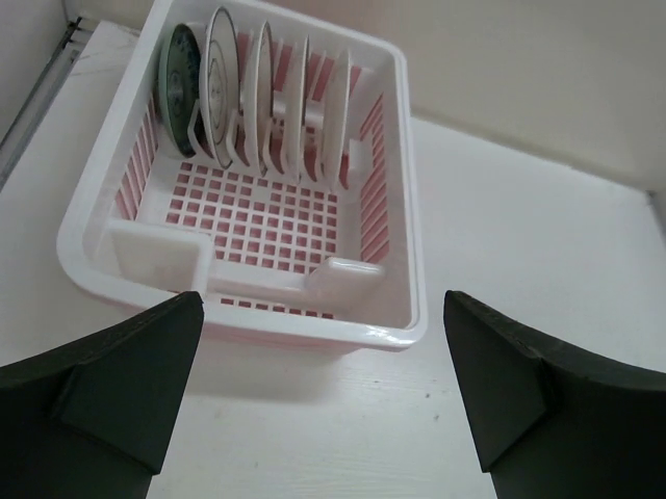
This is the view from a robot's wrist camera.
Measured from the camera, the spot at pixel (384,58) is 555 mm away.
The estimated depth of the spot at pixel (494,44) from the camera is 622 mm.
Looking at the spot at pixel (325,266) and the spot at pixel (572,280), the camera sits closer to the spot at pixel (325,266).
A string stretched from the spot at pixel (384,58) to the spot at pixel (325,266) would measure 320 mm.
